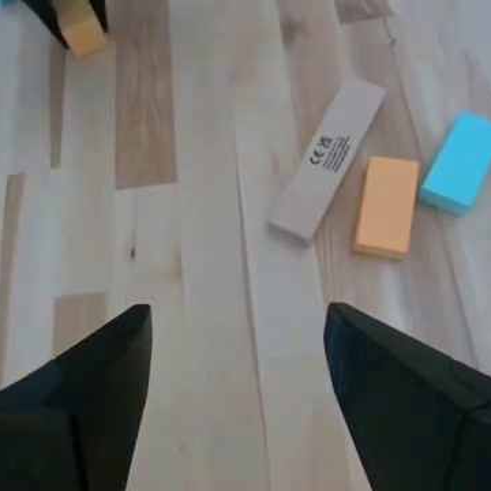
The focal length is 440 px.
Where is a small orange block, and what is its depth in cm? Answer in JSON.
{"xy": [390, 175], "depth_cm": 27.6}
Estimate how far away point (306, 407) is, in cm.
25.6
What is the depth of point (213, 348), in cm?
27.5
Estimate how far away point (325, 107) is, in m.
0.316
